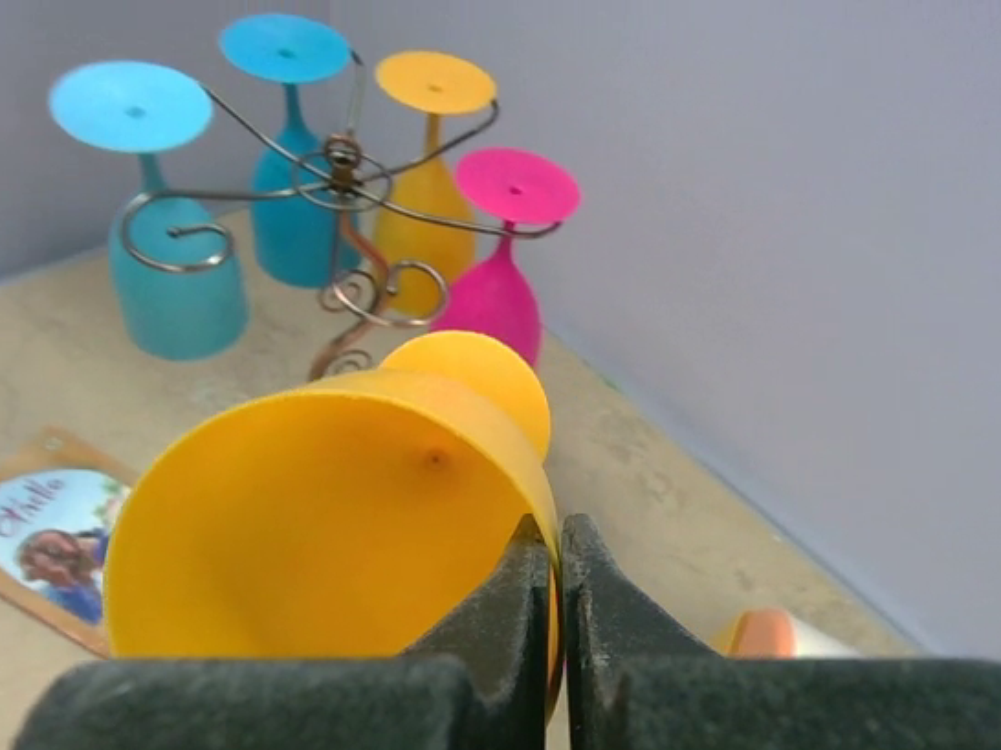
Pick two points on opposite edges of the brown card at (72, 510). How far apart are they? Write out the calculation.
True size ≈ 13.6 cm
Opposite edges: (17, 603), (106, 456)
Size in the image = √((106 - 17)² + (603 - 456)²) = 172 px
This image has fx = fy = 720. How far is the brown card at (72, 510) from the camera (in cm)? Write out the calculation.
Distance = focal length × true size / size in the image = 720 × 13.6 / 172 = 56.9 cm
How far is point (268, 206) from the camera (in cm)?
50.7
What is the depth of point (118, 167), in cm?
76.2
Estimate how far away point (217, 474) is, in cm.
14.2
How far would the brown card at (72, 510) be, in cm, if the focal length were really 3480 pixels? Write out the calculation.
Distance = focal length × true size / size in the image = 3480 × 13.6 / 172 = 275.2 cm
